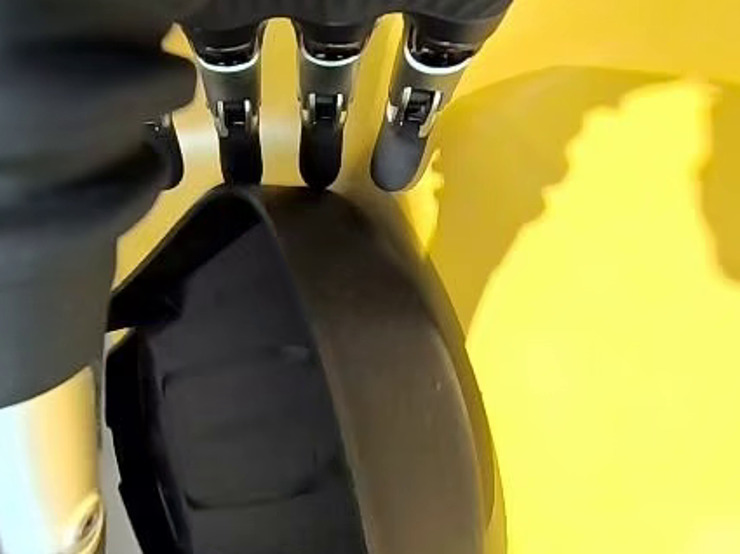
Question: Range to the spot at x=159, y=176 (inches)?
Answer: The camera is 2.5 in from the spot at x=159, y=176.

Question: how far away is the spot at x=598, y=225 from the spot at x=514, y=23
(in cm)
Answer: About 6.0 cm, straight-line.

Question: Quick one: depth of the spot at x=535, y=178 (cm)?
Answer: Its depth is about 16.8 cm.

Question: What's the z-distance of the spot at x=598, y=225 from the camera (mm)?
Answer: Maybe 162 mm.

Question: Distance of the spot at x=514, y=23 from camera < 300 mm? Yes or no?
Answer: yes

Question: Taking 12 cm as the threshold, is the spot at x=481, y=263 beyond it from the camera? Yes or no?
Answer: yes

